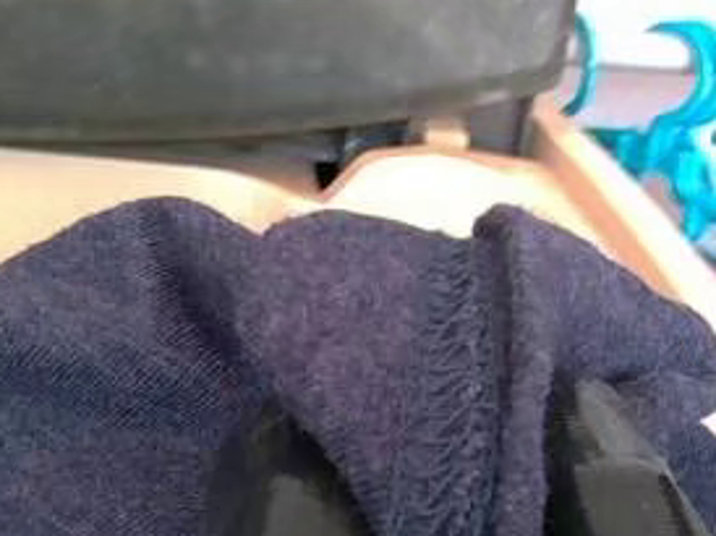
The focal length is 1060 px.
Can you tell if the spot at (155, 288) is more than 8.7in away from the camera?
No
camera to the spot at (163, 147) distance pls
35.4cm
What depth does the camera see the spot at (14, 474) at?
10.0cm
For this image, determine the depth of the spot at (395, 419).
7.2cm
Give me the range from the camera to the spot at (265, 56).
33.7cm
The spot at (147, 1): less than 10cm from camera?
No
